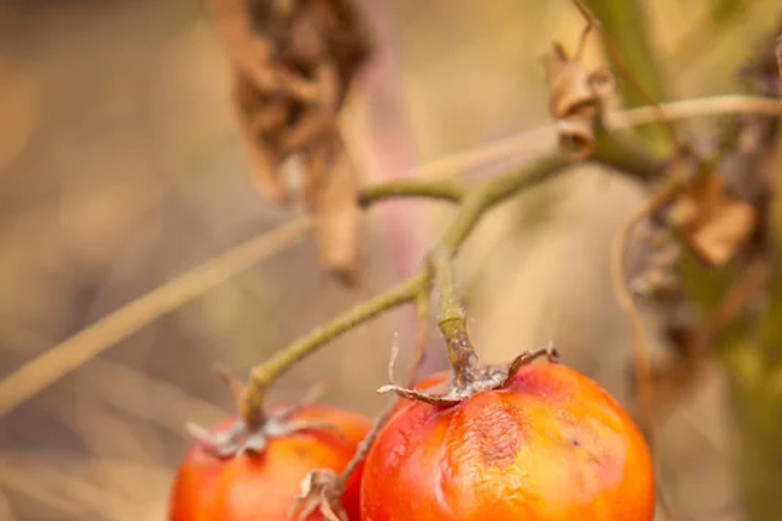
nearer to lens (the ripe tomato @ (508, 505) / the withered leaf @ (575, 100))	The ripe tomato.
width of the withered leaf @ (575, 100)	12 millimeters.
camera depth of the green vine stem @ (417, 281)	254 millimeters.
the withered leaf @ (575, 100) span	22 millimeters.
